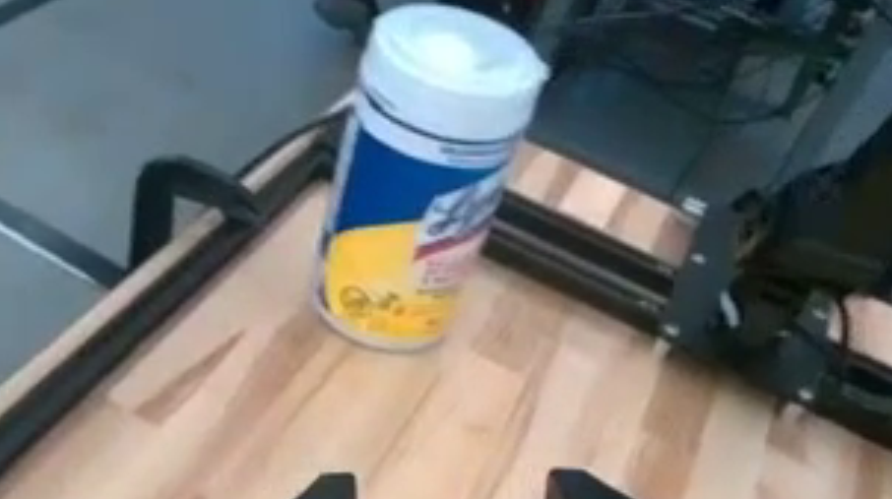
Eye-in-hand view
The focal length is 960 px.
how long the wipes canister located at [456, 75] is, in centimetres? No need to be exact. Around 22cm long.
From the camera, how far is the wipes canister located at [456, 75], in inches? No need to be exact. The depth is 22in.
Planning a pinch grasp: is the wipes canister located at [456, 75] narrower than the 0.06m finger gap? no
